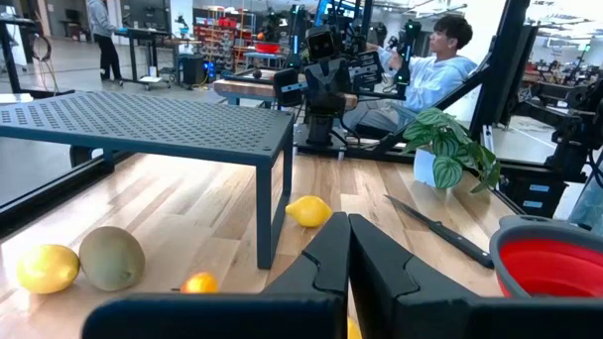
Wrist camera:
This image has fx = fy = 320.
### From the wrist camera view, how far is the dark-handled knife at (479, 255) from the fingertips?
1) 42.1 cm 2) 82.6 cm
1

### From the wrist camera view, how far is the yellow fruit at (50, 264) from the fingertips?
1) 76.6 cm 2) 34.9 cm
2

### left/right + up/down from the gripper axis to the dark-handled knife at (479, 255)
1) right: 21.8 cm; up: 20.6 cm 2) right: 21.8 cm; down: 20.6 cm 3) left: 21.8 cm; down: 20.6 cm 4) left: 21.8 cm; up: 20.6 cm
2

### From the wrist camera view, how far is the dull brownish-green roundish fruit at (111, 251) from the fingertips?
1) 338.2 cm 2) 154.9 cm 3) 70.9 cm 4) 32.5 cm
4

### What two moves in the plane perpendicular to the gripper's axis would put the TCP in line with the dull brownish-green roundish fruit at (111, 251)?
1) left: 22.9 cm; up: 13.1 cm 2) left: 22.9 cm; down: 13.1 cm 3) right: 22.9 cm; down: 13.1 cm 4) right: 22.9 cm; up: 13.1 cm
2

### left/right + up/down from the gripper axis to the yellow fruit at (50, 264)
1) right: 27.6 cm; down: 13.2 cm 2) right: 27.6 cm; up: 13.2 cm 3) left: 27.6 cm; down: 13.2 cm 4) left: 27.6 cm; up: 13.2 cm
3

